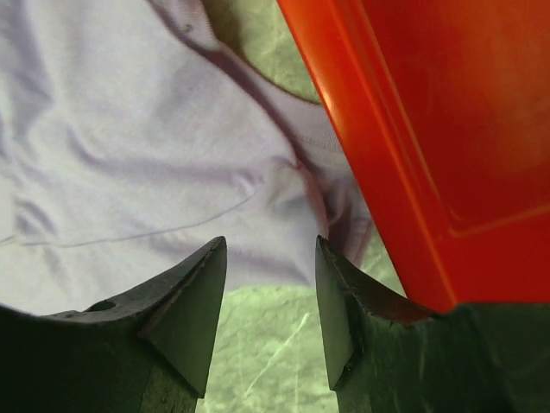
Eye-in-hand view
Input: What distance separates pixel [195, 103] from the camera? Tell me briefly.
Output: About 18.9 cm.
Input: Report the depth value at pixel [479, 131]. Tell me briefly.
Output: 14.9 cm from the camera.
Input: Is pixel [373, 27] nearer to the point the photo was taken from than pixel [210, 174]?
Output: yes
